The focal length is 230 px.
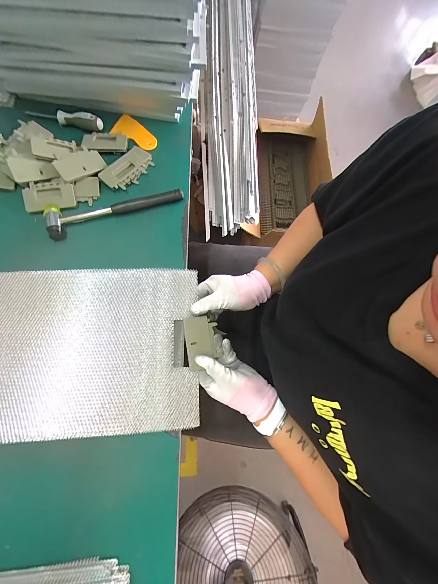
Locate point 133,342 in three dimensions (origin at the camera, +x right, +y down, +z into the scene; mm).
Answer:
(-136, 81, 372)

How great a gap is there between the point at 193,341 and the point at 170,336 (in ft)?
0.13

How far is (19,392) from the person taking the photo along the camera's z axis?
0.34m

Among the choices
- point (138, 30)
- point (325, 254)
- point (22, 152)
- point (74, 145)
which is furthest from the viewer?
point (74, 145)

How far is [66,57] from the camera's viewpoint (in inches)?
14.27

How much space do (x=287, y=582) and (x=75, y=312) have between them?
921 mm

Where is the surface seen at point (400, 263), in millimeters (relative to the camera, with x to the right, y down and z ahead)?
(167, -27, 215)

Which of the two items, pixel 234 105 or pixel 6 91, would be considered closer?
pixel 6 91

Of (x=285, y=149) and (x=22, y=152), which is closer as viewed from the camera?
(x=22, y=152)

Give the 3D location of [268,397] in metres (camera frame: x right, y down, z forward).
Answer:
(0.076, 0.161, 0.356)

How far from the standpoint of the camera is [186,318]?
392 millimetres

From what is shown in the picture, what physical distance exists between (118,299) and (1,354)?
186 mm

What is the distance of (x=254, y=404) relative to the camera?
0.35m

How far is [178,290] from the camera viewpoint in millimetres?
404

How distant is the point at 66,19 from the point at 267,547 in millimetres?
1250

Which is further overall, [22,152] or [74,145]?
[74,145]

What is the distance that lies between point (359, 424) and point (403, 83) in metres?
2.25

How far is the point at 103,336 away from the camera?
36.9 centimetres

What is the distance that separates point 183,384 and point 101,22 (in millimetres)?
522

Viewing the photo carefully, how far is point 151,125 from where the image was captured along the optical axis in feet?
1.63

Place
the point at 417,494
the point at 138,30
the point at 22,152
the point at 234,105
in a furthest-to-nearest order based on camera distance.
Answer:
the point at 234,105, the point at 22,152, the point at 138,30, the point at 417,494

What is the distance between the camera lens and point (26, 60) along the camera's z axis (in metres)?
0.38

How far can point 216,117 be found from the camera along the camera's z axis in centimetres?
74.4
